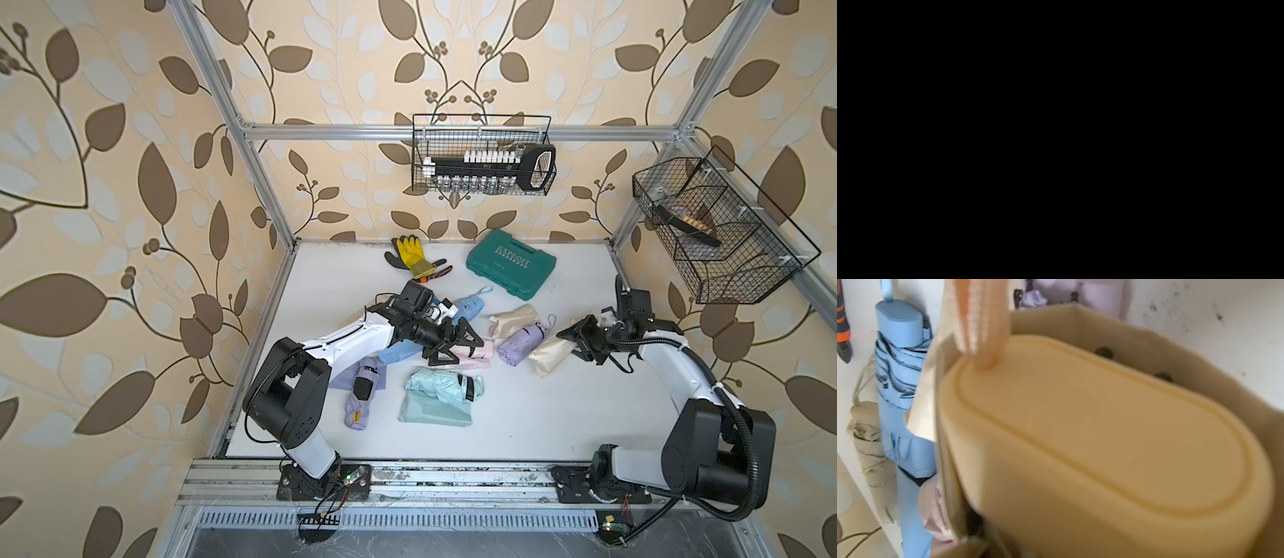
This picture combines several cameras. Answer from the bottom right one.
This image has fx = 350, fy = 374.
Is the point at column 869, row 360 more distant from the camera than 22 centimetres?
Yes.
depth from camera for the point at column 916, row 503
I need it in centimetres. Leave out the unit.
41.0
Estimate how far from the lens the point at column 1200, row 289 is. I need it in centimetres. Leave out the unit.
14.5
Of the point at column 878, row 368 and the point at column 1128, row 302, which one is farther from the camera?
point at column 878, row 368
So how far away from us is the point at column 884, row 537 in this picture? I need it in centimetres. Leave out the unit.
85.6
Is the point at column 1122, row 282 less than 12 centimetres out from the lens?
No.
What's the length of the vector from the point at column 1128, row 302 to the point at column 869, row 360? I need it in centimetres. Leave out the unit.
36.3
